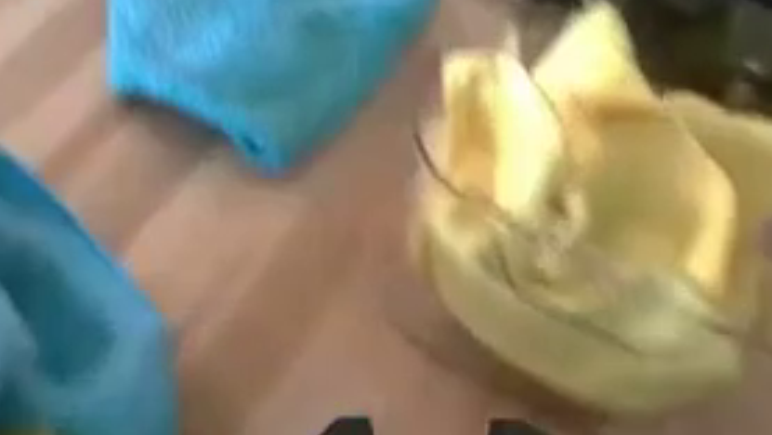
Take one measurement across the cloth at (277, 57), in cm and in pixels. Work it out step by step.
Real size ~ 14.7 cm
Edges: (109, 47), (393, 64)
Size in the image = sqrt((393 - 109)**2 + (64 - 47)**2) = 285 px
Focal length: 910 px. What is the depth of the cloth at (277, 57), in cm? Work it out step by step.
Depth = focal length * real size / size in the image = 910 * 14.7 / 285 = 46.9 cm
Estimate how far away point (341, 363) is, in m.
0.388
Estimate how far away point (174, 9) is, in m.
0.460
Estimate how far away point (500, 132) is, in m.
0.339
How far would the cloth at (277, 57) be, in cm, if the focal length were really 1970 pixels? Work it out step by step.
Depth = focal length * real size / size in the image = 1970 * 14.7 / 285 = 101.6 cm
